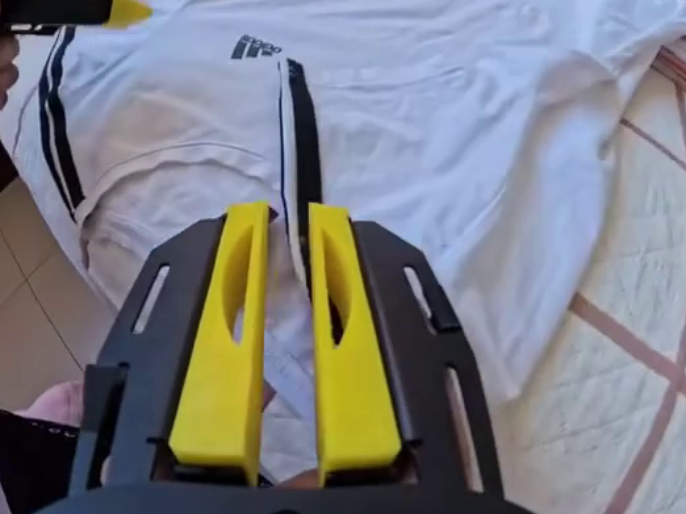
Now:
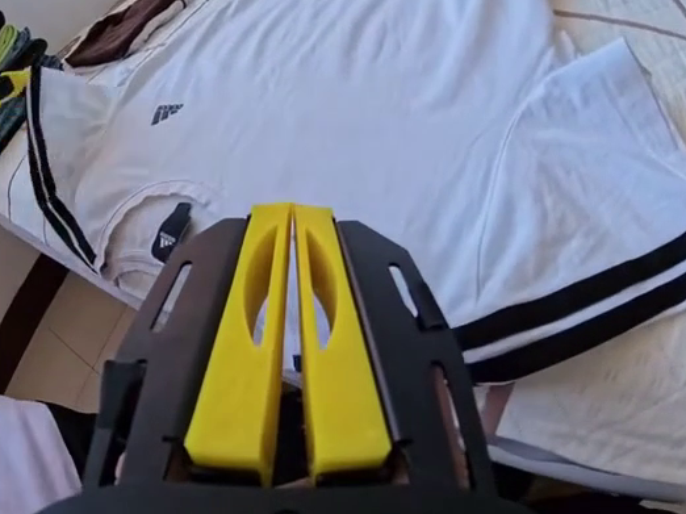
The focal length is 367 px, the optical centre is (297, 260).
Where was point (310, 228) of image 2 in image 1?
moved
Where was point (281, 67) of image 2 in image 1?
[414, 81]
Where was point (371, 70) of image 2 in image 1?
[532, 155]
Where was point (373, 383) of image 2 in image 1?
moved
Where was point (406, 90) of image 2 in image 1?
[571, 213]
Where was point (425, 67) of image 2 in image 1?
[592, 189]
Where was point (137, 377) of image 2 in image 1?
on the gripper
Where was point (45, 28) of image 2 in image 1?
out of view
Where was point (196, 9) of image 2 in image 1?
out of view
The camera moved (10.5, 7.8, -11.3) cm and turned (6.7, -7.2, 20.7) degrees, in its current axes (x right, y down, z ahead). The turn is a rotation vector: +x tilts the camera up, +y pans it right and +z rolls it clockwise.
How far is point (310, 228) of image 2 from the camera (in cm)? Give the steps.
Match in image 1: it moved, so can't triangulate
Depth by eye ≈ 11.1 cm
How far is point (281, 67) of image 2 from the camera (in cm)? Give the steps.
Match in image 1: (414, 81)
Lens distortion: too large to triangulate
Depth by eye ≈ 42.1 cm
